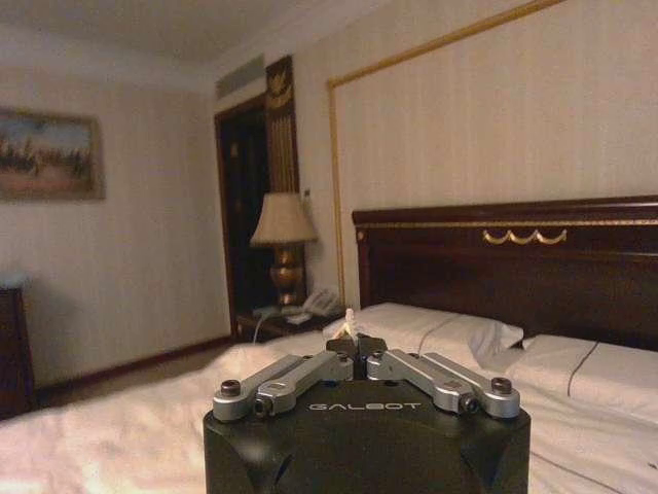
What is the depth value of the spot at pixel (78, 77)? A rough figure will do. 2.98 m
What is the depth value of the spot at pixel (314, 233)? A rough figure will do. 2.66 m
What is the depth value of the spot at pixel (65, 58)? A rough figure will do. 2.92 m
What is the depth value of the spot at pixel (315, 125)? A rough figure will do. 2.70 m
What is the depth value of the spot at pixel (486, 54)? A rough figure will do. 1.81 m
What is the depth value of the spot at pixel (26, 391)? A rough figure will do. 2.44 m
